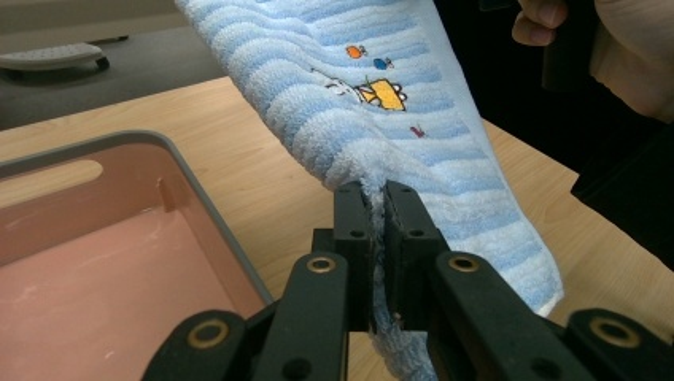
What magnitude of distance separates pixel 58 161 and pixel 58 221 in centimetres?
5.9

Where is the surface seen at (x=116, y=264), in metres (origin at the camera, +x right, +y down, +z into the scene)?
(-0.189, 0.063, 0.293)

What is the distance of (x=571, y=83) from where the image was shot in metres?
0.21

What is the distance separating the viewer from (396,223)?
85 mm

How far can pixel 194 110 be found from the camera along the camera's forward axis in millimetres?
470

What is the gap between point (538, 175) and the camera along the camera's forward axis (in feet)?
1.43

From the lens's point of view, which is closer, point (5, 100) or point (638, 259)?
point (638, 259)

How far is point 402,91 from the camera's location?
17.9 cm

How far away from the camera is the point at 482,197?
0.16m

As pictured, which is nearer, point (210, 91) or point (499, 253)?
point (499, 253)

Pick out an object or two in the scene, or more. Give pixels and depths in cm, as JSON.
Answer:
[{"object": "bin", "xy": [96, 262], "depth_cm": 29.2}]

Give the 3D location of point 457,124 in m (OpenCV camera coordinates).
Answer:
(0.061, -0.034, 0.176)

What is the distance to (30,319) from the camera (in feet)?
0.84

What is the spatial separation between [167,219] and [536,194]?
408 millimetres

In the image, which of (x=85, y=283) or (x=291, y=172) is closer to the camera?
(x=85, y=283)

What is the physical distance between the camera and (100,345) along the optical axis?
9.73 inches

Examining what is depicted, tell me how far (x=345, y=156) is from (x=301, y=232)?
0.759 feet

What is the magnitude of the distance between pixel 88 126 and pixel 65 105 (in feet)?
4.26
